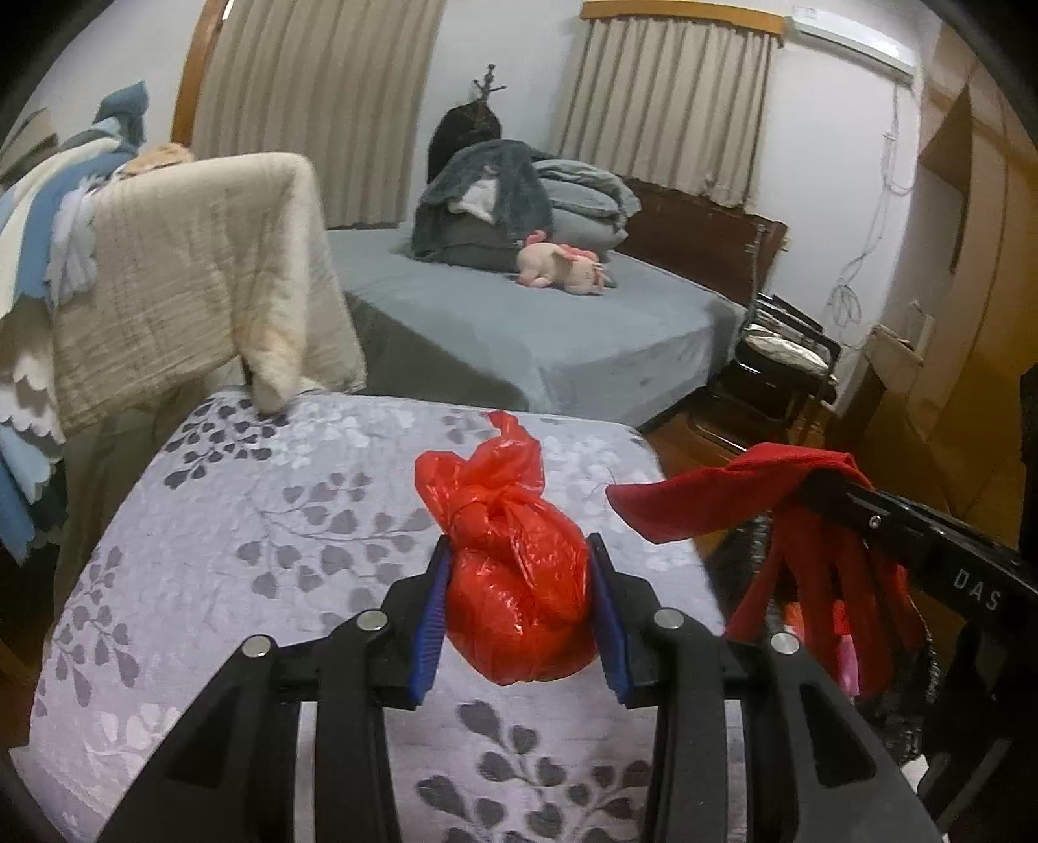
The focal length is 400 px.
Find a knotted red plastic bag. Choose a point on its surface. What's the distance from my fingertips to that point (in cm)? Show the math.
Where the fingertips would meet: pixel (517, 545), depth ≈ 13.1 cm
Knotted red plastic bag: pixel (513, 571), depth ≈ 9.9 cm
Forward = object depth - fingertip depth = 9.9 - 13.1 = -3.2 cm
Right of the fingertips ≈ -0.1 cm
Down from the fingertips ≈ -0.1 cm
Total distance = √(forward² + right² + down²) = √((-3.2)² + (-0.1)² + (-0.1)²) = 3.2 cm
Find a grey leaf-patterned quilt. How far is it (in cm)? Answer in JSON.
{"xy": [273, 532], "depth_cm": 27.8}
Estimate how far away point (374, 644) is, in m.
0.071
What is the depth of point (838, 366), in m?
1.753
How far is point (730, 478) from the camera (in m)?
0.156
